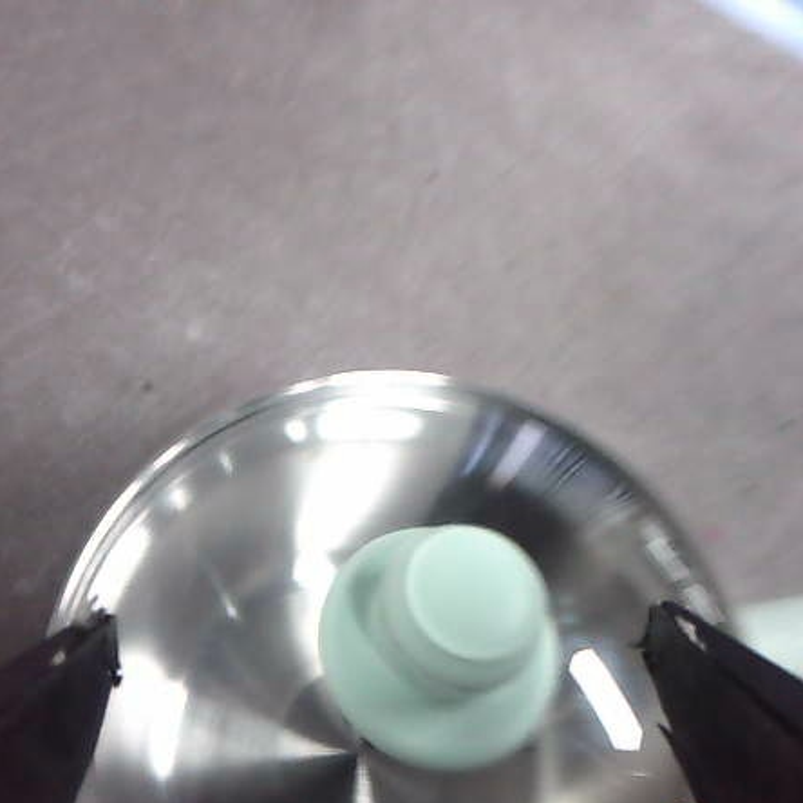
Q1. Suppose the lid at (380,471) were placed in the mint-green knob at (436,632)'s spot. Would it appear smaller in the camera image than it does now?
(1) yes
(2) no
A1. 2

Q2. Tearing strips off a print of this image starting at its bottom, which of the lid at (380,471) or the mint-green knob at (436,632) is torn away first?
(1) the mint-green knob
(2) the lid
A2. 1

